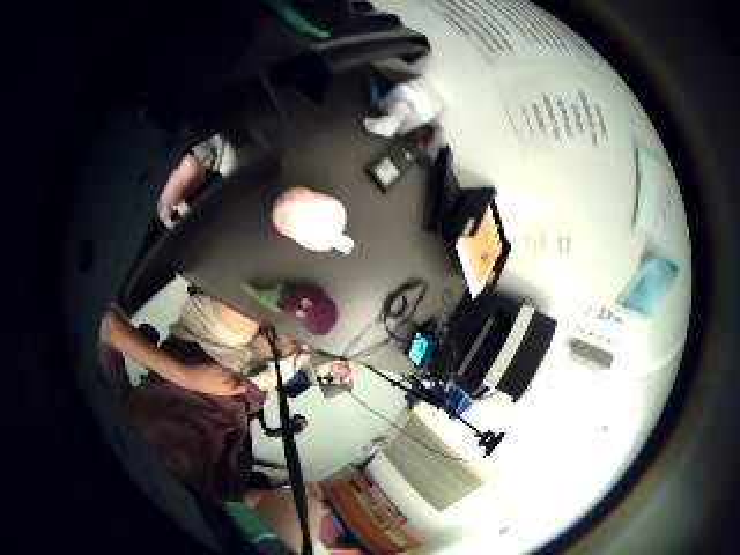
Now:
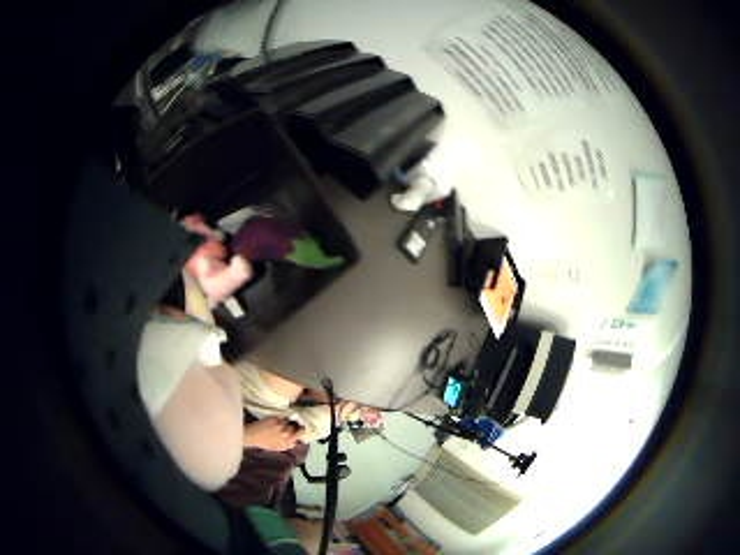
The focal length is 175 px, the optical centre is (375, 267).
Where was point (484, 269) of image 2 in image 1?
[465, 217]
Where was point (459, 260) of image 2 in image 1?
[437, 201]
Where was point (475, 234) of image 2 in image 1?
[459, 182]
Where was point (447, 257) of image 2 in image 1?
[424, 196]
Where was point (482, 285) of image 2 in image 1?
[460, 231]
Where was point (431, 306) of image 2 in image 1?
[401, 247]
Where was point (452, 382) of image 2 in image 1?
[418, 337]
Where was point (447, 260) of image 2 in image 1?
[424, 198]
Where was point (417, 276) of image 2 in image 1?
[387, 208]
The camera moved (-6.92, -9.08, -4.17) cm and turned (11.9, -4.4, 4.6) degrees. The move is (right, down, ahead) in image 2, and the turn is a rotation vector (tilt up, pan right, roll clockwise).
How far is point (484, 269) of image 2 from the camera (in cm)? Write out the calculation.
Same point in image 1: (465, 217)
Lens distortion: too large to triangulate
Estimated depth ≈ 56.8 cm
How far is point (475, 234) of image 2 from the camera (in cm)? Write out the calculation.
Same point in image 1: (459, 182)
Lens distortion: too large to triangulate
Estimated depth ≈ 66.7 cm
